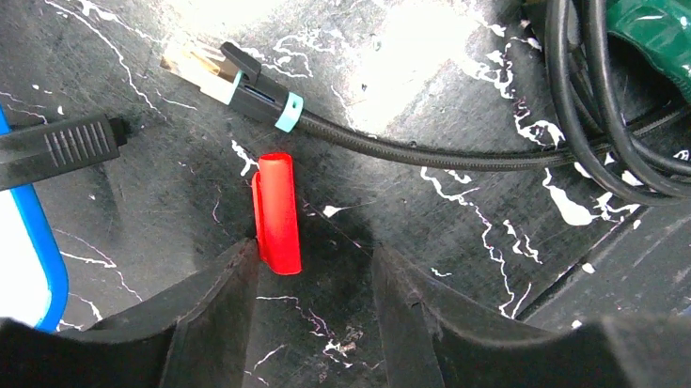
[request] How much is the width of the red cap at x=273, y=178?
[reply] 1.5 centimeters
